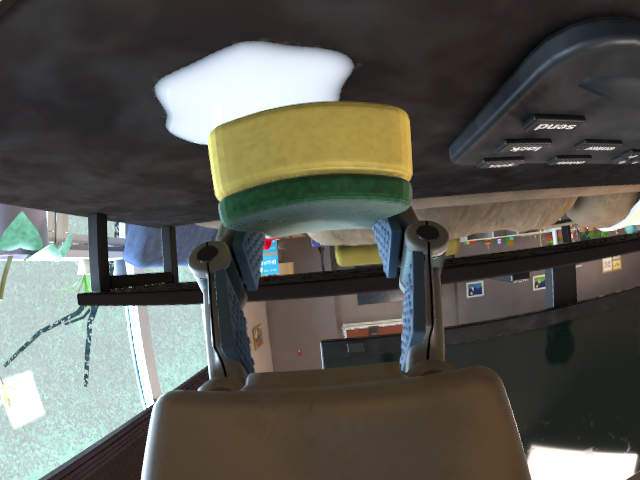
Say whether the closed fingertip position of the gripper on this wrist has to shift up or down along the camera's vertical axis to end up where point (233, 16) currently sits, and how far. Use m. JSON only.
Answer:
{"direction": "up", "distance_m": 0.061}

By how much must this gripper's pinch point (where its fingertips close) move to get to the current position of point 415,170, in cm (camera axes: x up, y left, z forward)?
(5.9, -9.9, 18.0)

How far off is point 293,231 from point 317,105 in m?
0.07

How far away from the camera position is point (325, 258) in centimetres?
493.3

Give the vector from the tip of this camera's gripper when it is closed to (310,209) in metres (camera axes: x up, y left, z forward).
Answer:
(-0.002, 0.001, -0.036)

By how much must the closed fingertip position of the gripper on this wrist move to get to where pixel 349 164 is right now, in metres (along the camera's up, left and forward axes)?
(0.010, -0.010, -0.047)

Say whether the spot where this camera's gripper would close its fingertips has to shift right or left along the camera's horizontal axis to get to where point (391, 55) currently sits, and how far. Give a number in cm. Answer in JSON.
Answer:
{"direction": "right", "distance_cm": 3.1}

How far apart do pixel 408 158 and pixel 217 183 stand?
58mm

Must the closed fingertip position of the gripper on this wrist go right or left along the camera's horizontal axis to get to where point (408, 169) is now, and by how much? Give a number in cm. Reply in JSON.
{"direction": "right", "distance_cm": 2.8}

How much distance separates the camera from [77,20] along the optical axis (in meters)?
0.07

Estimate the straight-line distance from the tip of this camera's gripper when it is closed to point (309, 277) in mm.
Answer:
228

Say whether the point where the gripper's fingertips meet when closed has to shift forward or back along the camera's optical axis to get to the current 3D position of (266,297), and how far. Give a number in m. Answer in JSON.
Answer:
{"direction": "forward", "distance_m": 0.162}

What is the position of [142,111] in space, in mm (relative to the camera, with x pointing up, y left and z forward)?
(64, 89, 137)

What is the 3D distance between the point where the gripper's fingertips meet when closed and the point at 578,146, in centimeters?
20.9

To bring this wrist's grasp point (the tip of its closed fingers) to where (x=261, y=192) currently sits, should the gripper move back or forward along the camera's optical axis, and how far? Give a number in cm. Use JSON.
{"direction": "back", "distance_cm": 4.6}

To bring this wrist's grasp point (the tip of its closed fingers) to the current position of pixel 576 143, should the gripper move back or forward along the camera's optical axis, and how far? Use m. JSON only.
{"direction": "forward", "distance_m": 0.051}

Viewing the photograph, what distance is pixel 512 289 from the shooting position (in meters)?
4.59

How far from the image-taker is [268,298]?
0.30m

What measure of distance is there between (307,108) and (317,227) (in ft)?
0.24

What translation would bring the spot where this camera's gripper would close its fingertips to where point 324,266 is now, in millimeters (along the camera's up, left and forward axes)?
(-415, -70, 4792)
